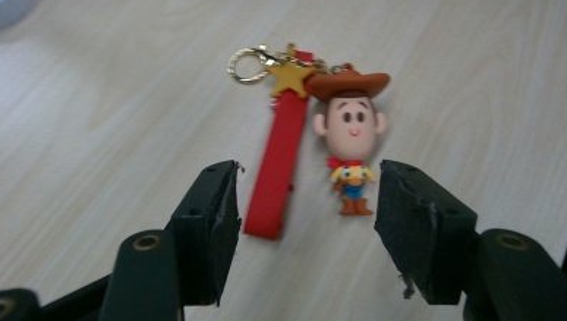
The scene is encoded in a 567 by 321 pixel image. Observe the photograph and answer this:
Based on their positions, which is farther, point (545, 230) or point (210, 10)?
point (210, 10)

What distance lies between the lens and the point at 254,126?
0.577 feet

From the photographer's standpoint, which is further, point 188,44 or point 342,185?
point 188,44

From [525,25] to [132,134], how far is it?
9.52 inches

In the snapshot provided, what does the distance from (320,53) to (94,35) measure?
144 mm

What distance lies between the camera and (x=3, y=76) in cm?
19.4

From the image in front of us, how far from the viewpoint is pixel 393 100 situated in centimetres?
17.8

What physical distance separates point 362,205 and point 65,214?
0.150 meters

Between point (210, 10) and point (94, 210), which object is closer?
point (94, 210)

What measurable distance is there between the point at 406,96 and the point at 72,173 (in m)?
0.188

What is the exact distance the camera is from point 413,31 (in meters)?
0.195

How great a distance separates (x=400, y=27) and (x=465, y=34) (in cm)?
3.9

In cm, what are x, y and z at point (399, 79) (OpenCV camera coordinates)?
(6.7, -4.6, 18.3)

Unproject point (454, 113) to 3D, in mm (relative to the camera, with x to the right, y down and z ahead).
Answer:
(94, -26, 174)

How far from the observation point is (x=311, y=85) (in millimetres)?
154

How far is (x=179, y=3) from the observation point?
0.209 m

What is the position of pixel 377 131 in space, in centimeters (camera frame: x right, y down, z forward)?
(4.5, -1.4, 15.4)

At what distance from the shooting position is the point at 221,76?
18.8 centimetres

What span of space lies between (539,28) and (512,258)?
7.80 inches

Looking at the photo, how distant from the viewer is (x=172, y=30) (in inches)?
7.94

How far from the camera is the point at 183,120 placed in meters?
0.179
